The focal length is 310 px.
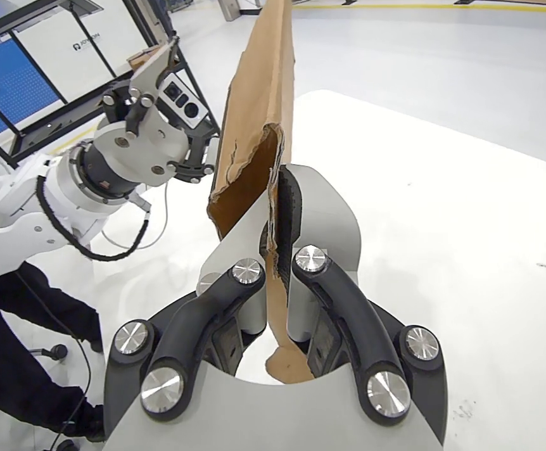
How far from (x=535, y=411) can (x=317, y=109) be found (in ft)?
1.850

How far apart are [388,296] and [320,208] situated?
0.271 m

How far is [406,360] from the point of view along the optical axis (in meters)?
0.071

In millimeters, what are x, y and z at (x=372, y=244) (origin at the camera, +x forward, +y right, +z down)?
(378, 118, 25)

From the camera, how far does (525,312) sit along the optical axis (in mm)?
275

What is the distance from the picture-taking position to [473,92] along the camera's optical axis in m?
1.501

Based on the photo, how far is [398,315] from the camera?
0.317m

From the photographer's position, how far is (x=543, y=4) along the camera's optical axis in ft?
5.766

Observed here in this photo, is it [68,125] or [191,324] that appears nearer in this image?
[191,324]

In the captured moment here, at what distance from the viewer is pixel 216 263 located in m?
0.094

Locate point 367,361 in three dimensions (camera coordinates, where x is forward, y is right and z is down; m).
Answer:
(0.066, 0.019, 0.028)

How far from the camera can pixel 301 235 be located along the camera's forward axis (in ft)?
0.314

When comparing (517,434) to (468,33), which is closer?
(517,434)

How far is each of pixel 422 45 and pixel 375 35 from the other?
52.9cm

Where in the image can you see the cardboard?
[254, 123]

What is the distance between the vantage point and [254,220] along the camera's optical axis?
106mm

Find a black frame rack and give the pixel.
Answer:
[46,46]

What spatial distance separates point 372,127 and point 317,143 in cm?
10.4

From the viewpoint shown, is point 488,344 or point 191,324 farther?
point 488,344
